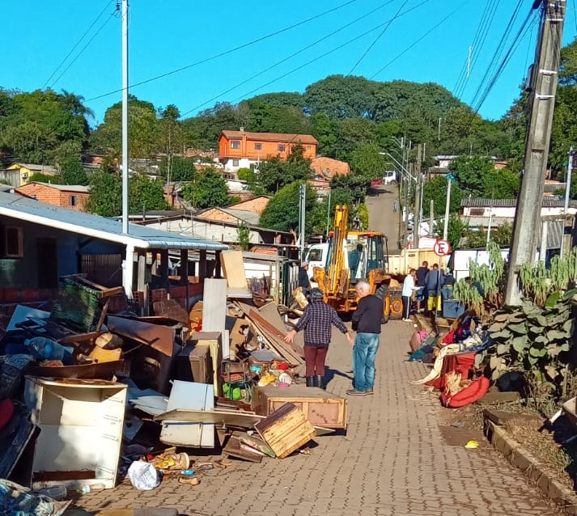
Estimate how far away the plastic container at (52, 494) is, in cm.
629.7
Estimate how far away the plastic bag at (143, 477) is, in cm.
680.5
